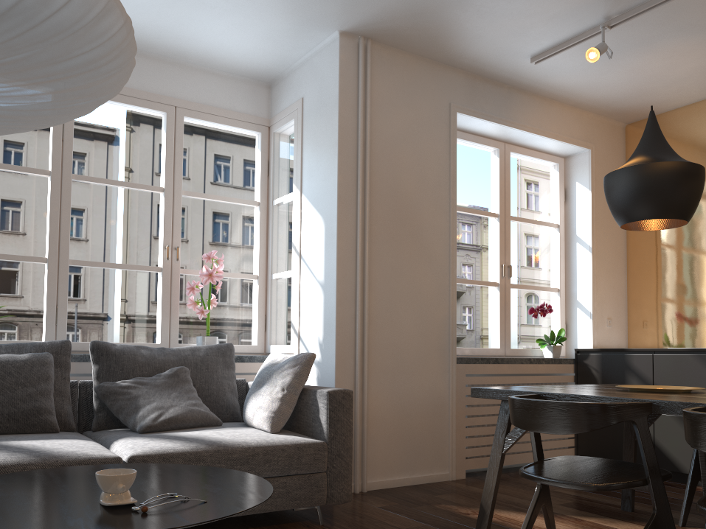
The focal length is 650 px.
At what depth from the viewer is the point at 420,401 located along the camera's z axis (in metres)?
4.15

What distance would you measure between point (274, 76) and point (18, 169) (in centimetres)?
181

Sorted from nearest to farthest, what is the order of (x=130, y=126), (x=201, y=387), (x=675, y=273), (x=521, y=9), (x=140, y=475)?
1. (x=140, y=475)
2. (x=201, y=387)
3. (x=521, y=9)
4. (x=675, y=273)
5. (x=130, y=126)

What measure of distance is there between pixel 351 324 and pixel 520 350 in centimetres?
173

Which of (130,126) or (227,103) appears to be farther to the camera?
(130,126)

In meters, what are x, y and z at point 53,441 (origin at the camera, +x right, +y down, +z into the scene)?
(-1.28, 0.75, 2.72)

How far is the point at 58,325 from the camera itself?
3.90 meters

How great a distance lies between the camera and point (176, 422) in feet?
10.3

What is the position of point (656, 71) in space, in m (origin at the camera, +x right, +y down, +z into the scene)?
(2.08, -1.32, 4.61)

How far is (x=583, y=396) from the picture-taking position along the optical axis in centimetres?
245

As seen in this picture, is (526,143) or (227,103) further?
(526,143)

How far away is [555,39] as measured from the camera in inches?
164

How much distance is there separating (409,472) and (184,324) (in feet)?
166

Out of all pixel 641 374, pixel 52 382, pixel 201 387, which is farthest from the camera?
pixel 641 374

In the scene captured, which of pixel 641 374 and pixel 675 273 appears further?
pixel 675 273

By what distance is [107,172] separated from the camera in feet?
180

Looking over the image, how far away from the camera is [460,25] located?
4.02 meters

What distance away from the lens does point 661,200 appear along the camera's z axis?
276 cm

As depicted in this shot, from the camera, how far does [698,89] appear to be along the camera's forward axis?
193 inches

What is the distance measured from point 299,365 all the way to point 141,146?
177ft

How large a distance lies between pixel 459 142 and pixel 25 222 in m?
39.0

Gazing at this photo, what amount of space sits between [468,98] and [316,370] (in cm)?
219

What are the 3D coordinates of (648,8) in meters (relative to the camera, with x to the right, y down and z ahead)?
(1.65, -1.42, 3.77)
